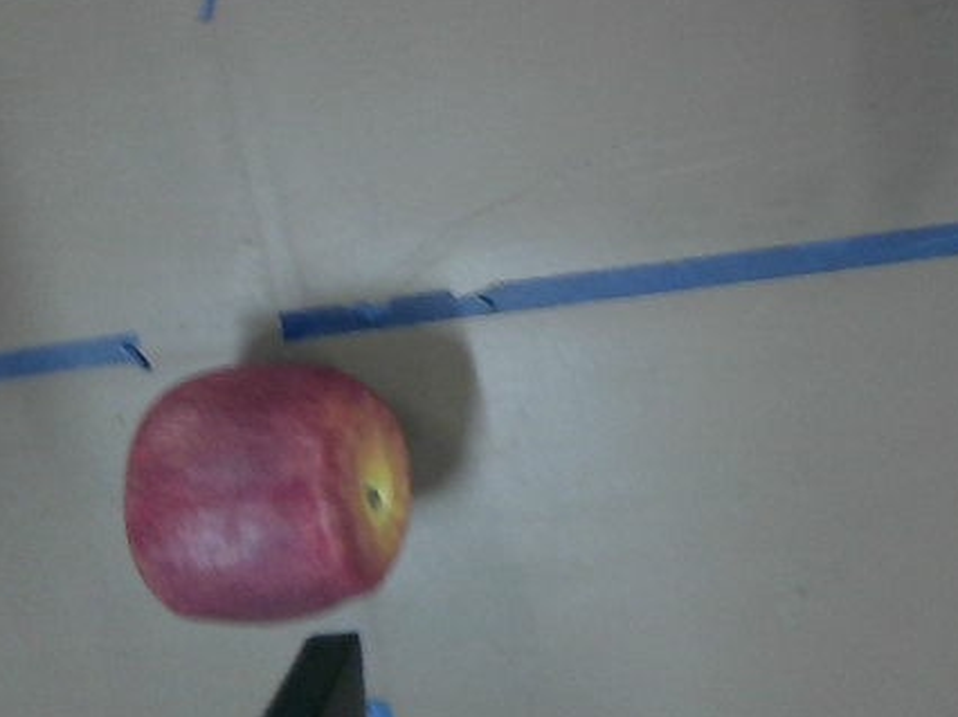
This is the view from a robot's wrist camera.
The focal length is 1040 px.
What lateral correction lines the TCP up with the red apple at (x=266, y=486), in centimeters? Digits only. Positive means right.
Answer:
-10.3
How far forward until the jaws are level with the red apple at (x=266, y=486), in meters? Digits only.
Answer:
0.122
